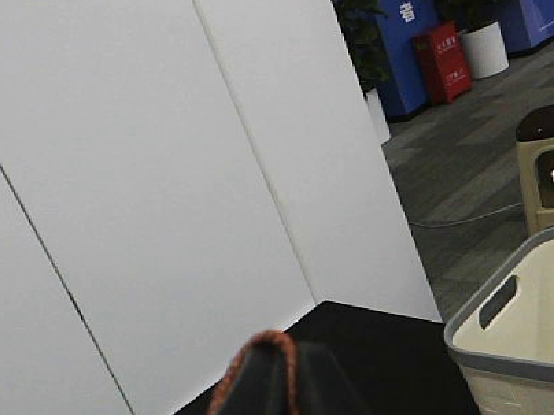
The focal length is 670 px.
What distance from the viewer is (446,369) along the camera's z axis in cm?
97.9

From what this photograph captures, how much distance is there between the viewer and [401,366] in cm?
102.9

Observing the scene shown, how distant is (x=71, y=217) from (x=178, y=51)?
13.75 inches

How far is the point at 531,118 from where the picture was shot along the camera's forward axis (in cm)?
303.3

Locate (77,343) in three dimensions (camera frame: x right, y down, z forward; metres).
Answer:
(-0.319, 0.217, 1.088)

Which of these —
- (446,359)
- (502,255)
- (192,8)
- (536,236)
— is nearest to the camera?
(536,236)

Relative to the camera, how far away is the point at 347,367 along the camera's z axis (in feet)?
3.563

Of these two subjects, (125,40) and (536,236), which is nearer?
(536,236)

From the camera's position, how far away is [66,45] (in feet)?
3.550

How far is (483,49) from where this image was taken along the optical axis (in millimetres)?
6678

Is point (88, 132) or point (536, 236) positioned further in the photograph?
point (88, 132)

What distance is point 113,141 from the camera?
112.6 centimetres

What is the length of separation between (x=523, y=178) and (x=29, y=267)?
2.428 m

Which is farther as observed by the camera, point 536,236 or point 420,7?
point 420,7

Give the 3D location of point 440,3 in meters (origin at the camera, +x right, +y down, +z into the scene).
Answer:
(1.607, -2.002, 6.667)

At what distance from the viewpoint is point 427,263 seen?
128.57 inches

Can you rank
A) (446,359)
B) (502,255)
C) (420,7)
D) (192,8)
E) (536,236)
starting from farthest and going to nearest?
1. (420,7)
2. (502,255)
3. (192,8)
4. (446,359)
5. (536,236)

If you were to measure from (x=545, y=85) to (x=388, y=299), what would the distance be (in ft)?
14.918

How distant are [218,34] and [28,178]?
438mm

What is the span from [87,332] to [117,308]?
0.060 m

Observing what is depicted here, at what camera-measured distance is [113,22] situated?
112.8cm

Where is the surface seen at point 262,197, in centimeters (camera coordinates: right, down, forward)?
(-2.8, -1.9, 131.0)

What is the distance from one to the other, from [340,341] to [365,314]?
8.9 centimetres
